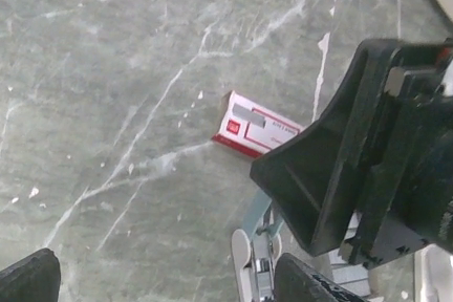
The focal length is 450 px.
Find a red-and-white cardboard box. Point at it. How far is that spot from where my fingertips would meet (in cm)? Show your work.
Where the fingertips would meet: at (164, 261), depth ≈ 14.9 cm
Red-and-white cardboard box: at (257, 129), depth ≈ 34.3 cm
Forward = object depth - fingertip depth = 34.3 - 14.9 = 19.4 cm
Right of the fingertips ≈ 6.2 cm
Down from the fingertips ≈ -7.7 cm
Straight-line distance = √(forward² + right² + down²) = √(19.4² + 6.2² + (-7.7)²) = 21.8 cm
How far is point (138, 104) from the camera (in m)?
0.331
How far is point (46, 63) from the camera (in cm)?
31.3
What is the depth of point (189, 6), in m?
0.360
